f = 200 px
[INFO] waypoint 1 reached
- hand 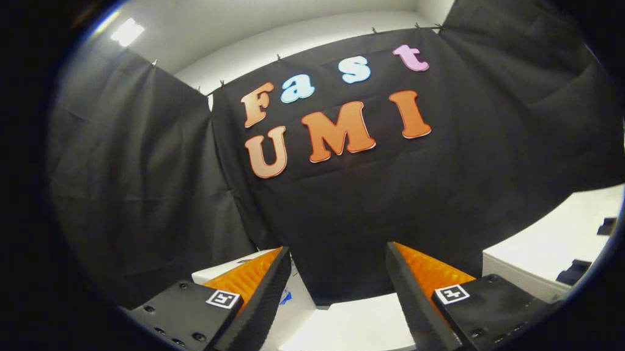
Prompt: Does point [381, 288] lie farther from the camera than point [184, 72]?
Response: nope

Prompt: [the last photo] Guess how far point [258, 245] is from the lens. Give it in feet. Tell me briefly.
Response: 4.9 ft, roughly.

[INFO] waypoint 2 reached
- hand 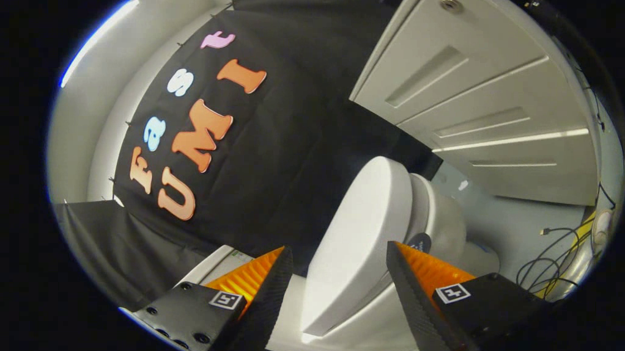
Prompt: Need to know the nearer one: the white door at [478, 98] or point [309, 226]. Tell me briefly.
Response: I'd say the white door at [478, 98].

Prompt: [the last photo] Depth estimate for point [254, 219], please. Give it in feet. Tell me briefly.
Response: The camera is 4.2 ft from point [254, 219].

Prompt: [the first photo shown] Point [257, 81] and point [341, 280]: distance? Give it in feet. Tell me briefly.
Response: Around 6.4 ft, point to point.

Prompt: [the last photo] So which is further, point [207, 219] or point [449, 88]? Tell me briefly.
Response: Point [207, 219] is the more distant one.

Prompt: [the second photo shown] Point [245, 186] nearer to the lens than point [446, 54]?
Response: nope

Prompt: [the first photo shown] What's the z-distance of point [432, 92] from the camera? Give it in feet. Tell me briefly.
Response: It's roughly 3.4 ft from the lens.

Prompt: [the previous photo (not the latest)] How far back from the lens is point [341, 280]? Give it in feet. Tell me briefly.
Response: The camera is 4.0 ft from point [341, 280].

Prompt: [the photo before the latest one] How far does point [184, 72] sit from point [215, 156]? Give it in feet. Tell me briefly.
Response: It's about 7.1 ft.

